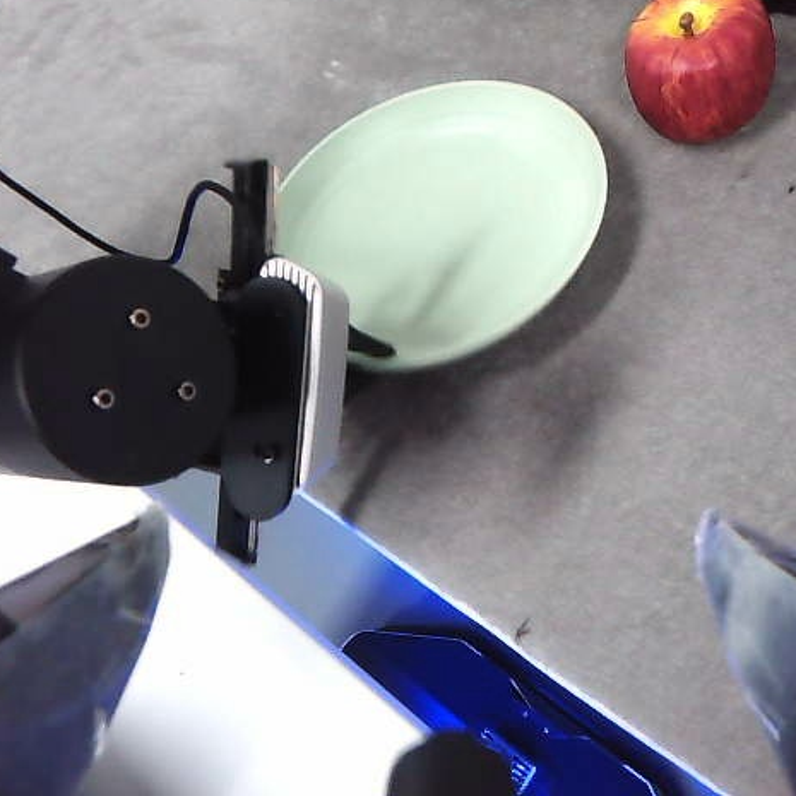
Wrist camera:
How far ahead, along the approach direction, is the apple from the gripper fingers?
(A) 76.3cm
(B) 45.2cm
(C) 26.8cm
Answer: (C)
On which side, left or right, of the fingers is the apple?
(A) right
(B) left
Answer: (A)
